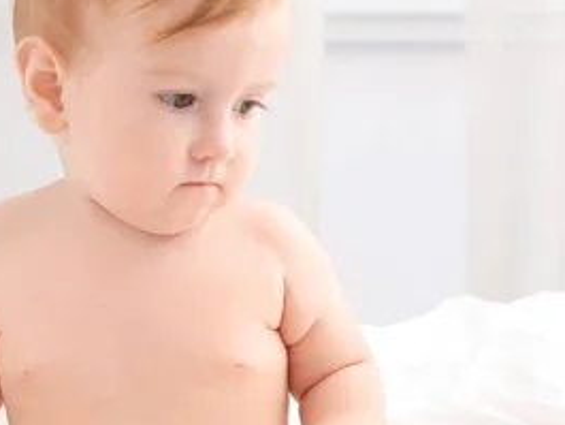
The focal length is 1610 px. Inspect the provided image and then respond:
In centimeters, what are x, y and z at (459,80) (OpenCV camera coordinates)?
(30, -22, 275)

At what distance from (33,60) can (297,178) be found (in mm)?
1570

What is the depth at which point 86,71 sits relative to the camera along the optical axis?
999 millimetres

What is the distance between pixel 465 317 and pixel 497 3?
953 mm

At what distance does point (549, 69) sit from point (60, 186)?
63.4 inches

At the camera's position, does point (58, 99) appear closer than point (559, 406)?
Yes

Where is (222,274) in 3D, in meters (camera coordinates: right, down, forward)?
(-0.04, 0.04, 1.04)

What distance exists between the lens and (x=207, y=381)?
3.35ft

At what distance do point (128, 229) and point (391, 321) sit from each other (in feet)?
5.96

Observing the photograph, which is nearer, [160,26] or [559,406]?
[160,26]

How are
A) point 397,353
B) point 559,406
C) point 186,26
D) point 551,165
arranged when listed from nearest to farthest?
point 186,26, point 559,406, point 397,353, point 551,165

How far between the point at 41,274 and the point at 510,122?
1.61 meters

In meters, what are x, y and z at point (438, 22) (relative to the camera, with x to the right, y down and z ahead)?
(0.26, -0.32, 2.73)

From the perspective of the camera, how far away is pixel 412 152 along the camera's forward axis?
280 cm

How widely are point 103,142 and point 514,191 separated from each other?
65.3 inches

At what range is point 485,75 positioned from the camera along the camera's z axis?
2553mm

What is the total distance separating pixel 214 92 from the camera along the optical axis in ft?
3.21

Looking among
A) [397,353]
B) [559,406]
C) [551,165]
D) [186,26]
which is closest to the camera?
[186,26]

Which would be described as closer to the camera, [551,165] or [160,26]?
[160,26]

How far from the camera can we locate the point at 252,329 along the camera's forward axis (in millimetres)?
1042

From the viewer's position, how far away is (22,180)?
2689 mm

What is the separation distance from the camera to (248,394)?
3.39ft

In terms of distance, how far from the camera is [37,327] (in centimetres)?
104
